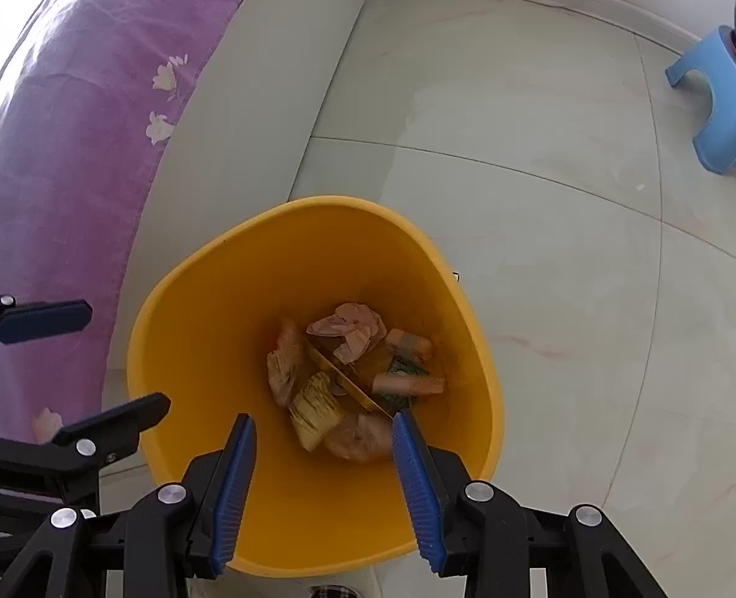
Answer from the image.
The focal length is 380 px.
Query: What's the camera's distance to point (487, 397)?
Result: Maybe 17.8 centimeters.
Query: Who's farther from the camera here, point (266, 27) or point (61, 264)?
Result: It would be point (266, 27).
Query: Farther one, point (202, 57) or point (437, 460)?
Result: That's point (202, 57).
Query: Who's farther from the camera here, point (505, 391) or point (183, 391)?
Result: Farther: point (505, 391)
